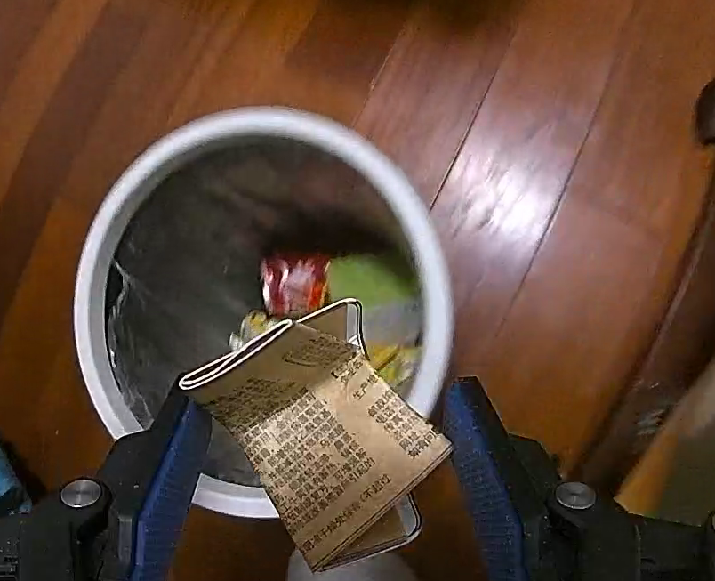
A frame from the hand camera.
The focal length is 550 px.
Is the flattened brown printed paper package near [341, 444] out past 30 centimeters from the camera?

No.

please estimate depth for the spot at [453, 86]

57.2 centimeters.

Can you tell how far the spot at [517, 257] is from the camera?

54.3 centimeters.

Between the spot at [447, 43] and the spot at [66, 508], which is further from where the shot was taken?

The spot at [447, 43].

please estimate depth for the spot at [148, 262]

38.5 centimeters.

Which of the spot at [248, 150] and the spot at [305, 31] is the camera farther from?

The spot at [305, 31].

